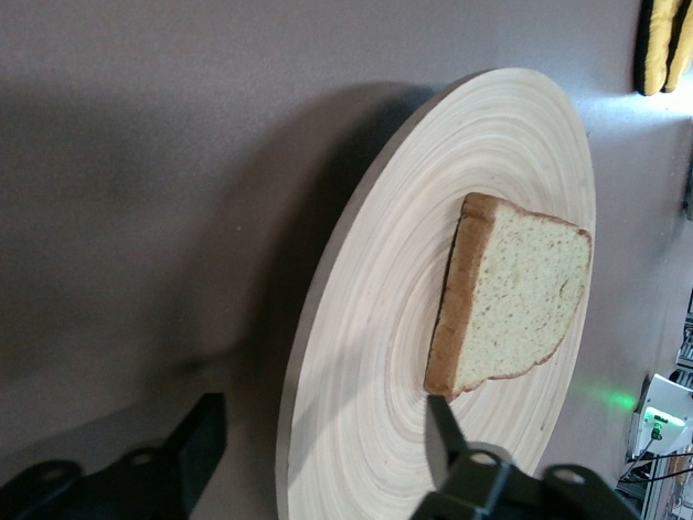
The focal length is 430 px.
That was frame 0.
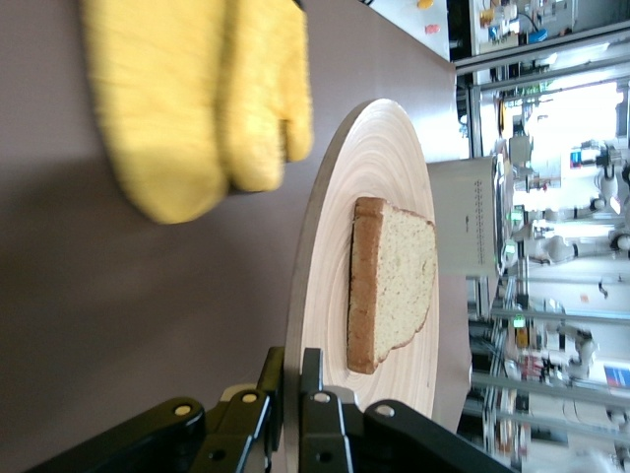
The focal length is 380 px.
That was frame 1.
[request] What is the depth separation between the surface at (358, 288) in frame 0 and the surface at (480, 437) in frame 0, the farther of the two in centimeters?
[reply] 13.0 centimetres, approximately.
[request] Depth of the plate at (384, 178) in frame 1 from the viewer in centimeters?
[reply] Its depth is about 25.9 centimetres.
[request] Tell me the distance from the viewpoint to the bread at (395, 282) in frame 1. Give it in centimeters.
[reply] The camera is 24.7 centimetres from the bread at (395, 282) in frame 1.
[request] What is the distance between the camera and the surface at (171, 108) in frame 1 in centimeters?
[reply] About 28.3 centimetres from the camera.
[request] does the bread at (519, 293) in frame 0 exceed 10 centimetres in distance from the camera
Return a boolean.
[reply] true
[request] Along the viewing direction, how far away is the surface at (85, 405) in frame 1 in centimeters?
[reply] That's 24.0 centimetres.
